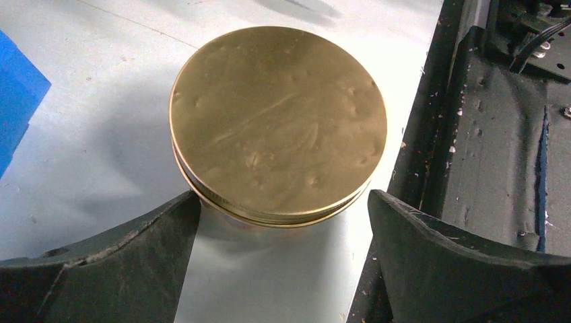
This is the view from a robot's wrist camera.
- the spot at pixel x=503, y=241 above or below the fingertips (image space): below
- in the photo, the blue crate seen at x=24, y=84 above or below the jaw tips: above
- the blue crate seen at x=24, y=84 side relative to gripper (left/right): left
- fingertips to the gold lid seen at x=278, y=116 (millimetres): 57
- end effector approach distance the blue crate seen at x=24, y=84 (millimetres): 30
